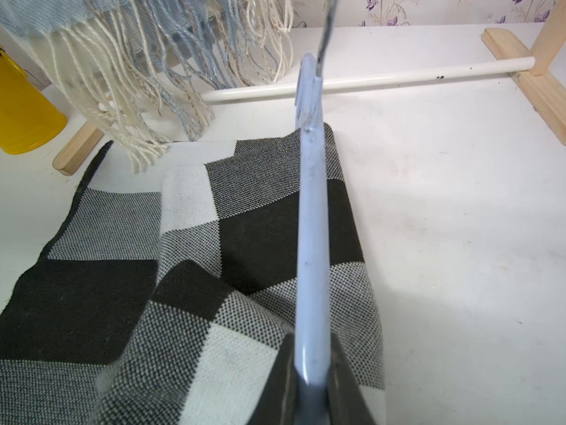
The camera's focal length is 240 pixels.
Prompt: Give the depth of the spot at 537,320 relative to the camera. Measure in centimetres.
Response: Approximately 14.3 centimetres.

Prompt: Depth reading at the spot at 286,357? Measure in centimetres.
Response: Approximately 8.0 centimetres.

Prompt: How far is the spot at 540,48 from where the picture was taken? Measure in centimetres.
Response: Approximately 24.2 centimetres.

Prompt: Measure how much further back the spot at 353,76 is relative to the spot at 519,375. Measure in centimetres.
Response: Approximately 20.4 centimetres.

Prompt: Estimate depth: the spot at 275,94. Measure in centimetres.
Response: Approximately 33.8 centimetres.

